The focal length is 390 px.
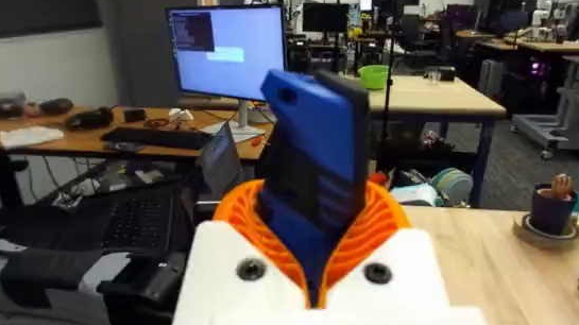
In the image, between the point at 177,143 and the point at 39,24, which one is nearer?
the point at 177,143

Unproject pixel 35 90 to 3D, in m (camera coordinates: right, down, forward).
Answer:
(-1.602, -0.454, 2.497)

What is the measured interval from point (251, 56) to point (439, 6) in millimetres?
6434

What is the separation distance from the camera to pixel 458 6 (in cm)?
614.0

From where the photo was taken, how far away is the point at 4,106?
6.386 ft

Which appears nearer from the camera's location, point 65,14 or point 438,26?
point 65,14

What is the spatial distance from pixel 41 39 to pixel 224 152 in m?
2.36

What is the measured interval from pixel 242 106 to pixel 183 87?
305 mm

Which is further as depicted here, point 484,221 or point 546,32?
point 546,32

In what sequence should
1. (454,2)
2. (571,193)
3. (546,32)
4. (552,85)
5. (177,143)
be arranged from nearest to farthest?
(571,193) → (177,143) → (552,85) → (546,32) → (454,2)

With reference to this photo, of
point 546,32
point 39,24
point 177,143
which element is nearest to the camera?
point 177,143

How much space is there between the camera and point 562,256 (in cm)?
71.7

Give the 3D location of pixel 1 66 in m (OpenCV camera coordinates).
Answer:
(-1.657, -0.555, 2.284)

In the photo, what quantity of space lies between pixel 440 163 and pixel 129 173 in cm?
216.3

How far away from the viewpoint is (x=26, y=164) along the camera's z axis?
1702 mm

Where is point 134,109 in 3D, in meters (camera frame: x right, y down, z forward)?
(-0.756, -0.257, 1.920)

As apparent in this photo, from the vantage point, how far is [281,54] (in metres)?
1.37

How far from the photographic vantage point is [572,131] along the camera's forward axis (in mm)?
3455

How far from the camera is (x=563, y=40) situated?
423.9 cm

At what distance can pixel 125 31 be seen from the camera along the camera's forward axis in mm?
3024

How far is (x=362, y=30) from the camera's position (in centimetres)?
517.2

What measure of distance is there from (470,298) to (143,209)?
67.6cm

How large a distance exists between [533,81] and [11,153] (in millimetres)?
4701
